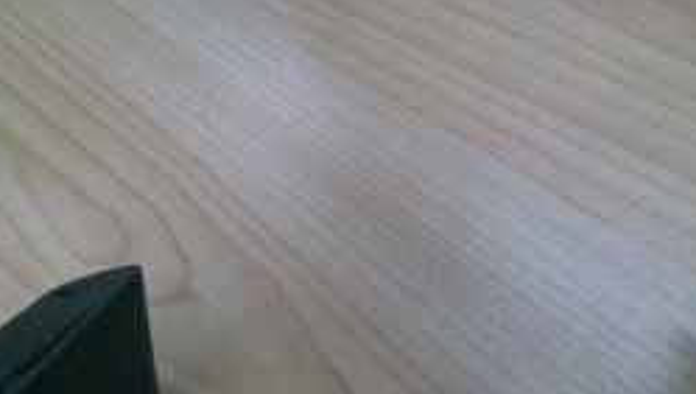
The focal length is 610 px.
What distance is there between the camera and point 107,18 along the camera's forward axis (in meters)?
0.140

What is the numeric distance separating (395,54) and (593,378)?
75 mm

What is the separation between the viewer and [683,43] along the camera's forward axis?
126 millimetres

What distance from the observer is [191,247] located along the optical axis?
0.359 feet

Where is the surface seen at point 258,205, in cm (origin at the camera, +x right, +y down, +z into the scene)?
(-1.6, 0.2, 11.3)

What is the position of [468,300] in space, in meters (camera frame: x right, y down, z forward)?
(0.020, 0.018, 0.101)

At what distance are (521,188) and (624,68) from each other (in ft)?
0.124

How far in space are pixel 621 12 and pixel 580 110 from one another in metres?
0.030

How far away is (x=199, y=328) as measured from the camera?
0.333 feet

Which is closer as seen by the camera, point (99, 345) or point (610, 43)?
point (99, 345)

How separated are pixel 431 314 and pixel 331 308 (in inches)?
0.67

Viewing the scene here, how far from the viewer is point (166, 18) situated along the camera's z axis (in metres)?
0.139

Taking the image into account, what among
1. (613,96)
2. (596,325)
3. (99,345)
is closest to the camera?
(99,345)

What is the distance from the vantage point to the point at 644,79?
0.401 feet

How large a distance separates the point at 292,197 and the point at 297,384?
35 millimetres

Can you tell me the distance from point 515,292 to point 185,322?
0.056m

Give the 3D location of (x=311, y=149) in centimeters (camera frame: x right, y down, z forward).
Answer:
(-0.7, -0.9, 11.9)

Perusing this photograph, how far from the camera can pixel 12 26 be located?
0.141 metres

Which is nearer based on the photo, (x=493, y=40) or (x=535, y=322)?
(x=535, y=322)

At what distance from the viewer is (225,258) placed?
108 millimetres

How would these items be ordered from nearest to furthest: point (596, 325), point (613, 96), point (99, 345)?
point (99, 345) < point (596, 325) < point (613, 96)

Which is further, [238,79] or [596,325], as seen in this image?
[238,79]

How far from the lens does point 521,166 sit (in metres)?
0.114
